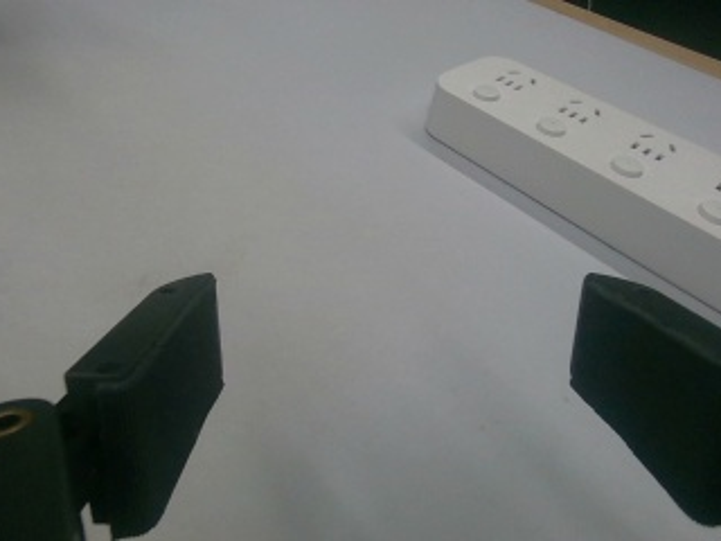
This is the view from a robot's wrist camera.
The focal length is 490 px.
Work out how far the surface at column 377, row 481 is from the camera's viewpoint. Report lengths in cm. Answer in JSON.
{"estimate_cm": 15}
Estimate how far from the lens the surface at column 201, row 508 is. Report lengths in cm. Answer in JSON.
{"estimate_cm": 14}
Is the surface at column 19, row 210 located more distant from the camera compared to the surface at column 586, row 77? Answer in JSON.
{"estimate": false}
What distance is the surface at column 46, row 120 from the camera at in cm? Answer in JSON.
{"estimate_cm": 27}
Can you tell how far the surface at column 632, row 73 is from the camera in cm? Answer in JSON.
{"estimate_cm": 38}
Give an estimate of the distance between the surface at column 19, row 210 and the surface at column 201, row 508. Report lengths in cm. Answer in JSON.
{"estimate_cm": 16}
